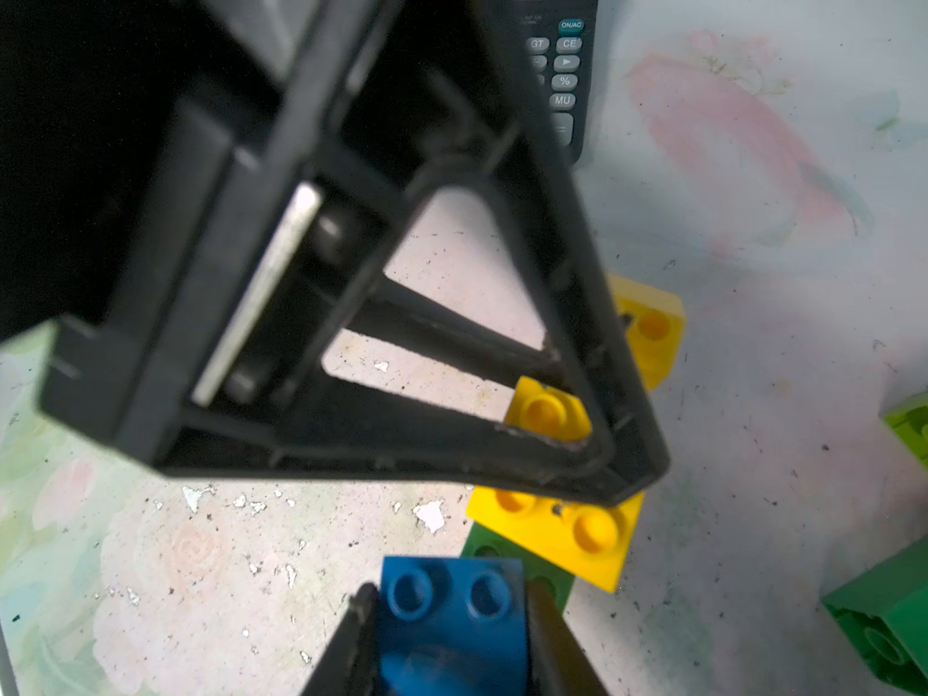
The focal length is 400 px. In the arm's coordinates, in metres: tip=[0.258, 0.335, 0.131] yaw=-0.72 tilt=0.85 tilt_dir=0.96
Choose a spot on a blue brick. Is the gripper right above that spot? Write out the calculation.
Blue brick: pixel (452, 621)
Going straight down, the gripper lands at: (444, 600)
Error right in the image ~ 0.004 m
Error up in the image ~ -0.002 m
Image right, in the arm's axes = (cos(yaw), sin(yaw)) = (cos(-0.72), sin(-0.72)) = (0.752, -0.659)
Image up, in the arm's axes = (-sin(yaw), cos(yaw)) = (0.659, 0.752)
Move = error right * image right + error up * image up = 0.004 * (0.752, -0.659) + (-0.002) * (0.659, 0.752) = (0.002, -0.004) m
New position = tip + move = (0.258, 0.335) + (0.002, -0.004) = (0.260, 0.331) m
Distance to move = sqrt(0.002**2 + (-0.004)**2) = 0.004 m
Lined up (within 0.02 m)? 0.004 < 0.02, so yes
